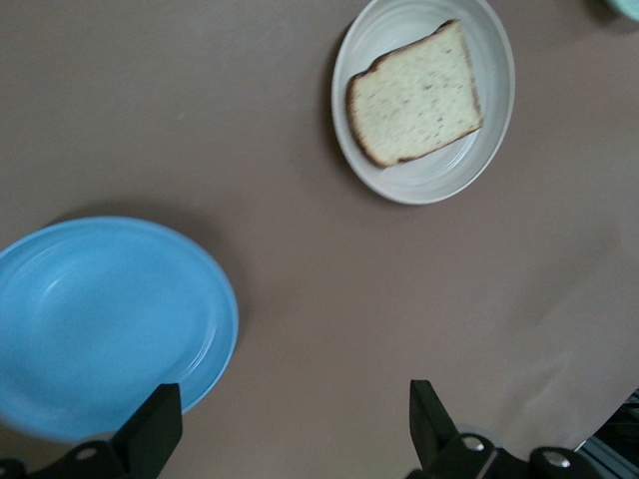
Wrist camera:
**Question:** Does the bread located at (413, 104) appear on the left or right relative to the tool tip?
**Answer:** right

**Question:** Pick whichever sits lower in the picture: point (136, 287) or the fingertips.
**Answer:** the fingertips

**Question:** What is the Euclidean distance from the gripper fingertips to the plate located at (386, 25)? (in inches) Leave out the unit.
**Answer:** 12.7

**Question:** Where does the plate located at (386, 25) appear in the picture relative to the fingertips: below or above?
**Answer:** above

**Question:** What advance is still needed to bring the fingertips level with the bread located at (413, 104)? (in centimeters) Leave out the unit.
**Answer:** 21.6

